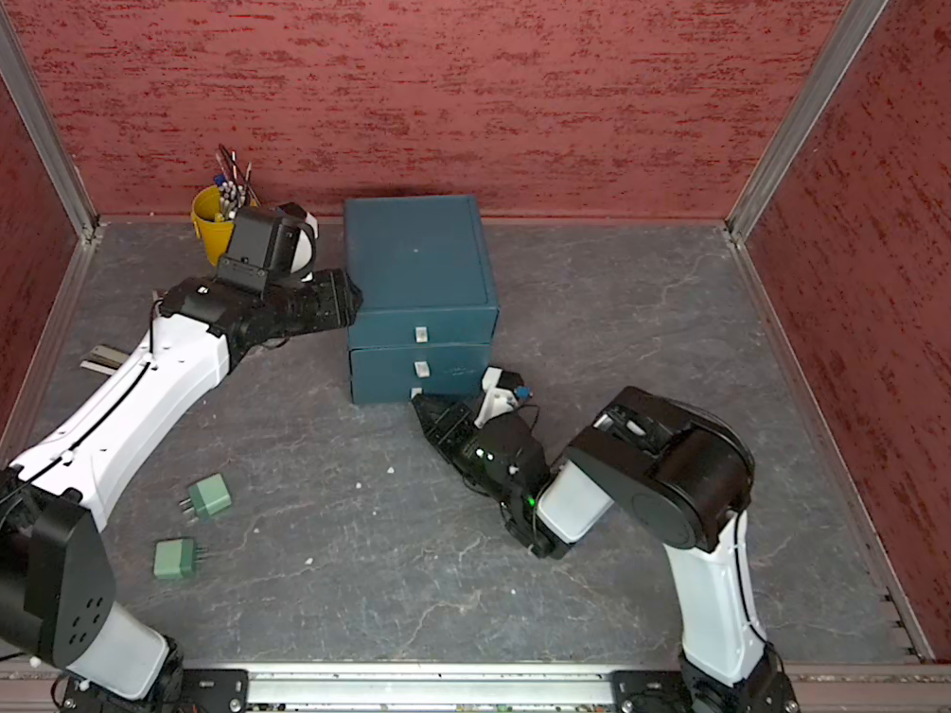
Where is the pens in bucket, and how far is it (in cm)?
(237, 191), 103.0 cm
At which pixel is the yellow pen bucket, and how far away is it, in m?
(204, 204), 1.130 m
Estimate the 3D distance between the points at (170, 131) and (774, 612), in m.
1.09
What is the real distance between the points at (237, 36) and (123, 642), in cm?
77.7
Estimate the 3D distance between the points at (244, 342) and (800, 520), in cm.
78.1
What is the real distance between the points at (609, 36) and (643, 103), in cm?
14.8
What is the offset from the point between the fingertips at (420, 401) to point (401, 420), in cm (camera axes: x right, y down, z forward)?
-2.6, 3.0, 1.8
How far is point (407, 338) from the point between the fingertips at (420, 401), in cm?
15.0
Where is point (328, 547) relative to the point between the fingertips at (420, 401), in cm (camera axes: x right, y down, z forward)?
-12.2, 16.8, -9.8
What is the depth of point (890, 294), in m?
0.92
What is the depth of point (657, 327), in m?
1.09
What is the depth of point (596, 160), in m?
1.17
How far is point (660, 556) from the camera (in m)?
0.87
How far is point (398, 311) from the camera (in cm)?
83.4
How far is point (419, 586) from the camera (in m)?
0.84
